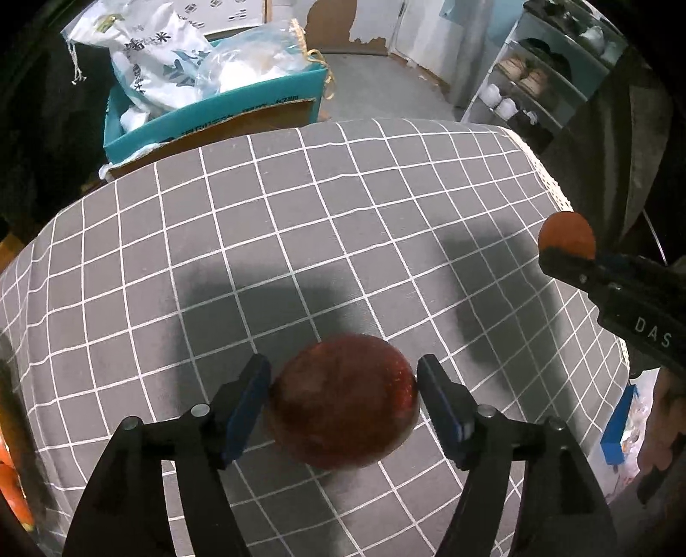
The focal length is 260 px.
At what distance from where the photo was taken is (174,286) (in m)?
0.151

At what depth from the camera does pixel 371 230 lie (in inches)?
7.75

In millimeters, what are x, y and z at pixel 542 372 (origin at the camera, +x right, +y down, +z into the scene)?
(182, 76, 178)

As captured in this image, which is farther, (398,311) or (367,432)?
(398,311)

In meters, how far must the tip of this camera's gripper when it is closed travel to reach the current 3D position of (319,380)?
0.044

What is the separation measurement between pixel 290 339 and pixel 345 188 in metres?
0.124

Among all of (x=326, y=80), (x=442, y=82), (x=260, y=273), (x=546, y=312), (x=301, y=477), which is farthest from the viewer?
(x=442, y=82)

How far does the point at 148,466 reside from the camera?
5.1cm

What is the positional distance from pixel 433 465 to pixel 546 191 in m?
0.331

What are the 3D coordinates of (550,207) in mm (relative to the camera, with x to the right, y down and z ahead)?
(259, -101, 238)

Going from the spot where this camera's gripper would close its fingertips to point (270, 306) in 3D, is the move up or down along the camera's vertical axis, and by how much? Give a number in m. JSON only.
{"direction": "up", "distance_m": 0.024}

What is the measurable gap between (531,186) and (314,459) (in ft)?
1.159

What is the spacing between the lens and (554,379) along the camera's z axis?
0.177m

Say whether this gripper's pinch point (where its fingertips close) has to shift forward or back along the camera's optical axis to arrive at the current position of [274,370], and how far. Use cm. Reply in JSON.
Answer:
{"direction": "forward", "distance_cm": 2.1}

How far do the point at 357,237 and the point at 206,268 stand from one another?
0.111 meters

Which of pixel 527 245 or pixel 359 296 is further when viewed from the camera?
pixel 527 245

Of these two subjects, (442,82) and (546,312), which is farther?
(442,82)

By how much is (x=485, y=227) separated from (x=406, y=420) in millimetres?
208

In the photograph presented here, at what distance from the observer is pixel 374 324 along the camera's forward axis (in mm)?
174

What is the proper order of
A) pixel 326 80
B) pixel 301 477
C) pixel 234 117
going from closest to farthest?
pixel 301 477 → pixel 234 117 → pixel 326 80

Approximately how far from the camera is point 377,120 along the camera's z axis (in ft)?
0.706

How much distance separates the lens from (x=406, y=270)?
19.3cm

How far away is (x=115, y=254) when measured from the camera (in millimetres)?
142

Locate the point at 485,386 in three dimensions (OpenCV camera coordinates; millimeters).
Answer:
(110, 74, 168)

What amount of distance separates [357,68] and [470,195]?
132.4 cm

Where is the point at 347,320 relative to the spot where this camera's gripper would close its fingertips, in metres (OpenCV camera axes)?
(0.004, -0.014, 0.041)

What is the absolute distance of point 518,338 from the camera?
0.616 feet
